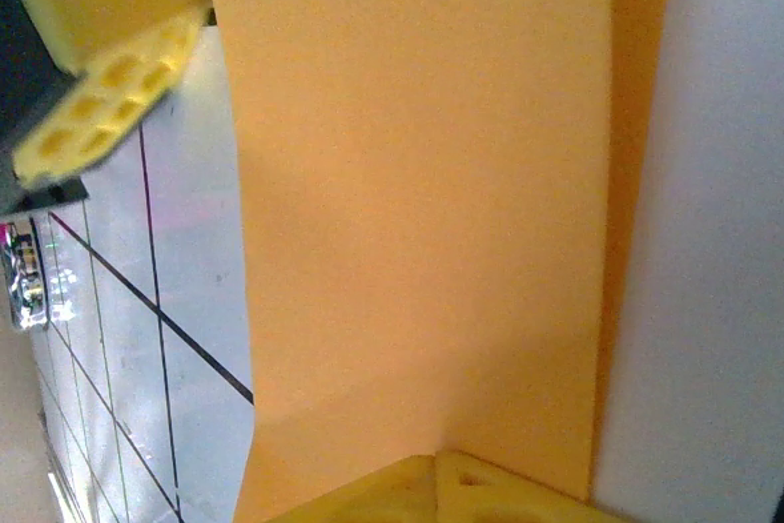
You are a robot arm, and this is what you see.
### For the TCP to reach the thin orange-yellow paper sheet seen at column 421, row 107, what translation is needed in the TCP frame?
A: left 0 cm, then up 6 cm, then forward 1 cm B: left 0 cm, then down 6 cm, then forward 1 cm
A

